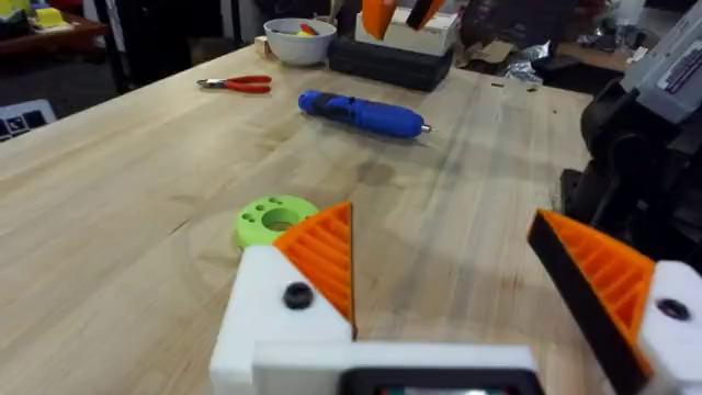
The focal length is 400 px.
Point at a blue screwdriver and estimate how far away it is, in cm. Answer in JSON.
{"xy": [362, 113], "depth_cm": 61.0}
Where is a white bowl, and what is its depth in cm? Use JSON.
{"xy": [298, 38], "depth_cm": 79.1}
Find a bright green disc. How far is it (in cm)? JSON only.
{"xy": [272, 217], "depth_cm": 42.3}
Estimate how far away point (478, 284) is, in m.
0.386
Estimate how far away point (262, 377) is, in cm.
10.6
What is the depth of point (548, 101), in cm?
80.6
